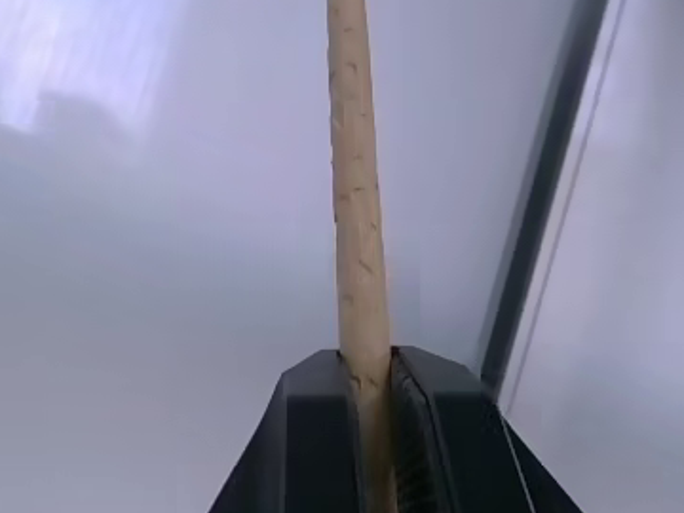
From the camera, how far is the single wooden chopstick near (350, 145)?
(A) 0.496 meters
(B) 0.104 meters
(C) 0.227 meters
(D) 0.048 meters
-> B
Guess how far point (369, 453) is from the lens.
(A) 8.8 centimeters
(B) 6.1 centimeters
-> A
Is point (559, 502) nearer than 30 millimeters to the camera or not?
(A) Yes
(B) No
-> B
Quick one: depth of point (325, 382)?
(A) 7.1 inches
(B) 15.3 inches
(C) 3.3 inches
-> C
